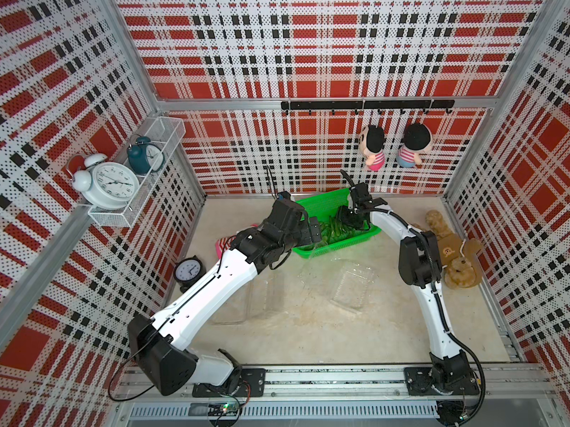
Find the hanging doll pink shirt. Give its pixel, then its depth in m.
(372, 137), 0.966 m
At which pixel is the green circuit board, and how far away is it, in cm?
(223, 409), 70.4 cm
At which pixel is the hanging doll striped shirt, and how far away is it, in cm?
(417, 138), 94.0 cm
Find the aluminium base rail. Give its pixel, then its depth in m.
(293, 397), 0.735 m
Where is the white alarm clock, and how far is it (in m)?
(103, 185), 0.623 m
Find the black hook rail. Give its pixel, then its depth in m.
(331, 105), 0.898 m
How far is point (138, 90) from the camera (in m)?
0.85
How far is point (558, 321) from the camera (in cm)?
72.3
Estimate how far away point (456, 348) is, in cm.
66.2
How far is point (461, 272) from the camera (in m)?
0.89
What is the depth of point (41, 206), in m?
0.54
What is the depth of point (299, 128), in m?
1.02
